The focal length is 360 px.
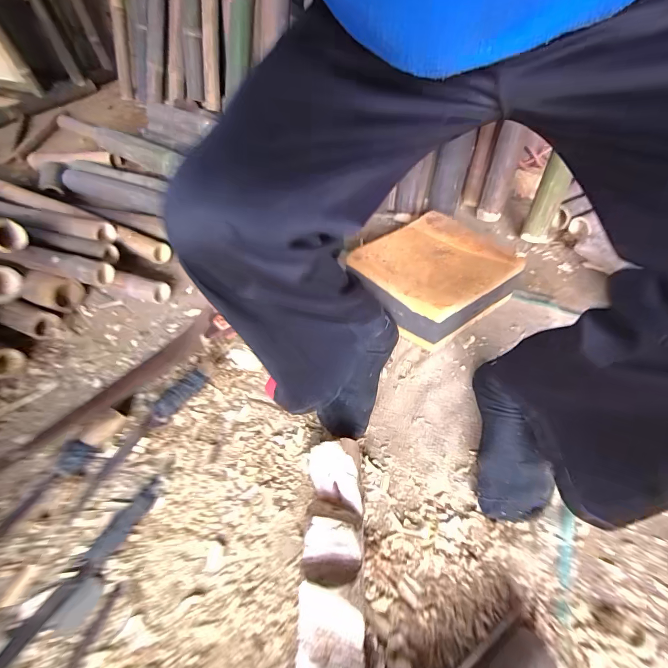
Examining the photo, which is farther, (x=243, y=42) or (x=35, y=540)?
(x=243, y=42)

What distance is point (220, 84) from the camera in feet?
4.857

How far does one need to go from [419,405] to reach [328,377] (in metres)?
0.184

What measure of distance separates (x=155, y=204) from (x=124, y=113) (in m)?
1.006

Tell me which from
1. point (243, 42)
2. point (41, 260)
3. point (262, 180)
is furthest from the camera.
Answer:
point (243, 42)

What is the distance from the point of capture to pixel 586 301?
71.2 centimetres

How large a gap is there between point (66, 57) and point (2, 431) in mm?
1792

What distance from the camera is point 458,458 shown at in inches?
21.17

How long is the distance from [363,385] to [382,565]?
244mm

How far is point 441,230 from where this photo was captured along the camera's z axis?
73.0cm

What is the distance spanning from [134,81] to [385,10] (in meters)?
1.911

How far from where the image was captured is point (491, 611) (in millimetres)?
408

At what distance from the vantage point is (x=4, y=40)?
1.455 m

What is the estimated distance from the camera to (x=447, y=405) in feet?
1.958

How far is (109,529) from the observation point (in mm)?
503

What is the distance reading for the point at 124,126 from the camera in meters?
1.640

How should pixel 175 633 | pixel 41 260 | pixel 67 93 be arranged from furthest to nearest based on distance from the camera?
pixel 67 93 → pixel 41 260 → pixel 175 633

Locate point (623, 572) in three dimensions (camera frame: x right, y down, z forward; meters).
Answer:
(0.345, 0.284, 0.429)

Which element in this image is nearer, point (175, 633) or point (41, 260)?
point (175, 633)

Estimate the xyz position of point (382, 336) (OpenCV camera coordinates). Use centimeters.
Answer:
(8.1, 0.5, 60.3)

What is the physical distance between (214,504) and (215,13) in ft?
5.550

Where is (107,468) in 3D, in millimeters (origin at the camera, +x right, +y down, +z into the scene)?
(-359, 214, 569)

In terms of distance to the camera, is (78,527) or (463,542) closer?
(463,542)
